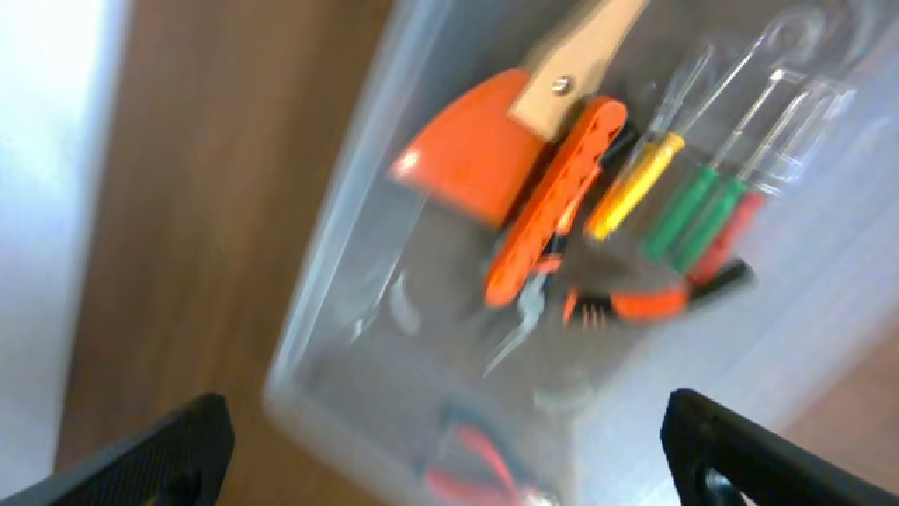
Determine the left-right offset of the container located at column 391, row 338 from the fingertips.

Approximately 45 mm to the left.

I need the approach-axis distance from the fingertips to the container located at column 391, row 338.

That'd be 212 mm.

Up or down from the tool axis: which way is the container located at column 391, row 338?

Shift down.

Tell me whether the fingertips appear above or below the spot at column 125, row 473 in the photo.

The fingertips appear above the spot at column 125, row 473 in the photo.

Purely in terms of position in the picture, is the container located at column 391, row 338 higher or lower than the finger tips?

In the picture, the container located at column 391, row 338 appears higher than the finger tips.

